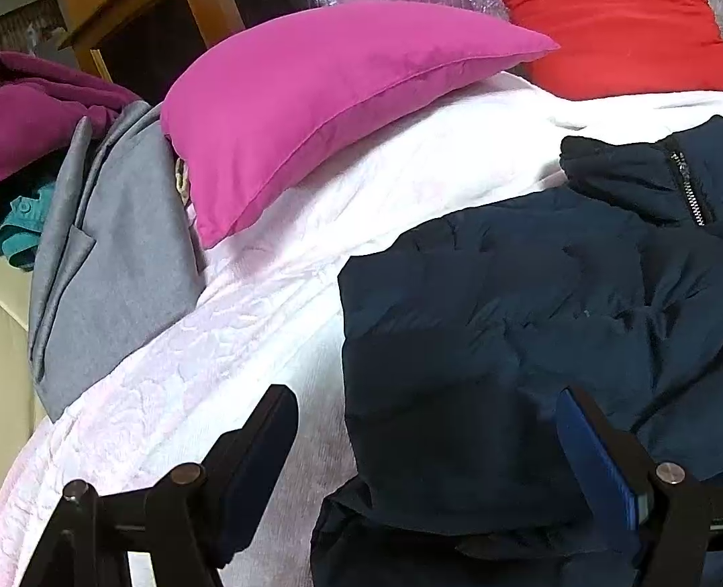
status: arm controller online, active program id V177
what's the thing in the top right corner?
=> it's a red cushion.
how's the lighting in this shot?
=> fairly bright and even
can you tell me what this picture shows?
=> a dark puffy jacket lies on a pale bedspread between black gripper fingers, with bright cushions and folded fabric around it.
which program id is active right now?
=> the active program id is V177.
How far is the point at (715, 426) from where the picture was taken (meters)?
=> 0.096 m
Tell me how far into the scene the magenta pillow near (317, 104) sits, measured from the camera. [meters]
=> 0.309 m
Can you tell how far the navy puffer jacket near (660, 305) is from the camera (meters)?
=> 0.147 m
